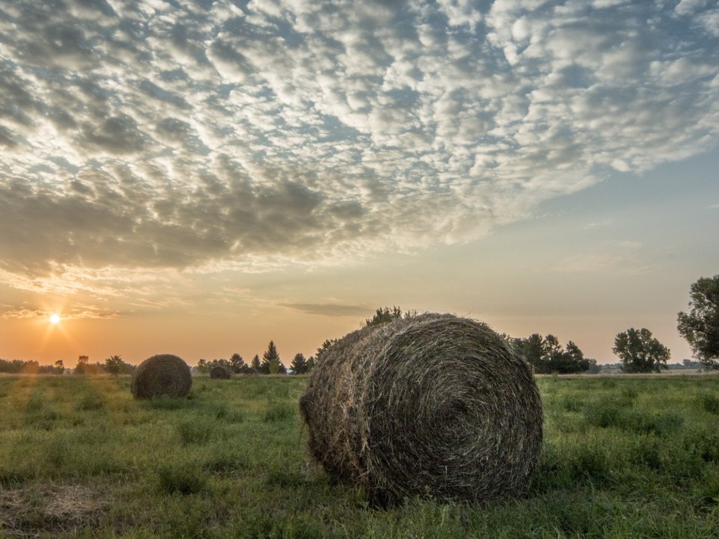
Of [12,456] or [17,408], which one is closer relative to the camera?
[12,456]

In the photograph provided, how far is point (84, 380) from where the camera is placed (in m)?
41.0

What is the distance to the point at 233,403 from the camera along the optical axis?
61.7 feet

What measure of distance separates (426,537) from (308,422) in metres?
4.27

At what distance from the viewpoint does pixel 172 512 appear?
19.3 ft

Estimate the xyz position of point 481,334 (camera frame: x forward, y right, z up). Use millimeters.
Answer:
(8004, 1682, -907)

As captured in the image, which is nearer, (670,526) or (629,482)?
(670,526)

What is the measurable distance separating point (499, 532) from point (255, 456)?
4644 mm

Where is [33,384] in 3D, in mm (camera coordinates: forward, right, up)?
(32594, -18874, -6698)

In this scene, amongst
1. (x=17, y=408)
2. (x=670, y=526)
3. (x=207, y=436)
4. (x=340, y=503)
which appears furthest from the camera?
(x=17, y=408)

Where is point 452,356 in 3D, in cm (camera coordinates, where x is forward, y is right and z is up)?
(767, 123, -115)

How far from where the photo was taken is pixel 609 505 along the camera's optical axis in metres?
5.72

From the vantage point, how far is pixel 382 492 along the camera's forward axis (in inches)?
273

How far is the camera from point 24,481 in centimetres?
745

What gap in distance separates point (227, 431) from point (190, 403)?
7947 mm

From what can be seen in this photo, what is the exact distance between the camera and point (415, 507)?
6.40 metres

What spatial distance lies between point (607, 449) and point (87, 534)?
6.93 meters

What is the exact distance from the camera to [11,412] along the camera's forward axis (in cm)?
1512

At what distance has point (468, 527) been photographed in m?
5.67

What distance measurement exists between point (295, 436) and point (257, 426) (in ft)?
6.33

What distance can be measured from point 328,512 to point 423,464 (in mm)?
1499

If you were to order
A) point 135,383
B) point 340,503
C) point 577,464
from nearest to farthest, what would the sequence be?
point 340,503 < point 577,464 < point 135,383

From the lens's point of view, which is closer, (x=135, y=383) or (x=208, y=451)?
(x=208, y=451)
